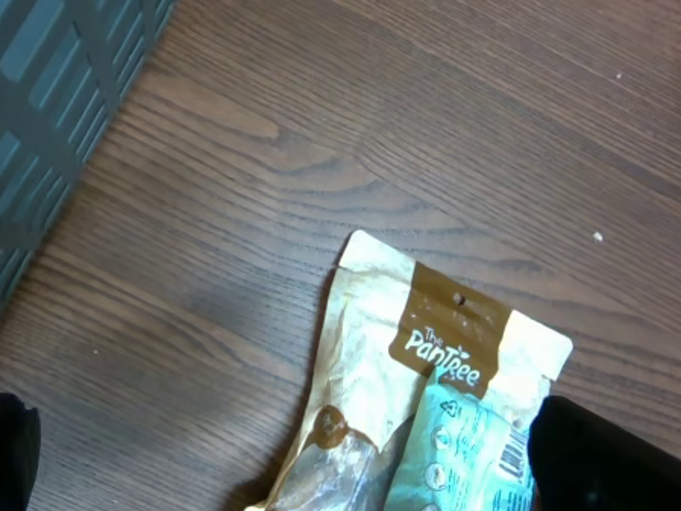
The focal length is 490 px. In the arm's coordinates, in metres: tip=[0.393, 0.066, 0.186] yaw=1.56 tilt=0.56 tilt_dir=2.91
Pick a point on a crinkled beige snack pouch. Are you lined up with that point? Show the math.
Crinkled beige snack pouch: pixel (408, 323)
Spot straight below the gripper: (221, 336)
Gap right in the picture ≈ 0.105 m
Gap up in the picture ≈ 0.008 m
Picture right, in the arm's axes = (cos(yaw), sin(yaw)) = (cos(1.56), sin(1.56)) = (0.011, 1.000)
Picture up, in the arm's axes = (-sin(yaw), cos(yaw)) = (-1.000, 0.011)
Move = gap right × picture right + gap up × picture up = 0.105 × (0.011, 1.000) + 0.008 × (-1.000, 0.011) = (-0.007, 0.105) m
Target = tip + move = (0.393, 0.066) + (-0.007, 0.105) = (0.386, 0.171) m
Length of the move = √((-0.007)² + 0.105²) = 0.105 m
Lined up (within 0.02 m)? 0.105 ≥ 0.02, so no
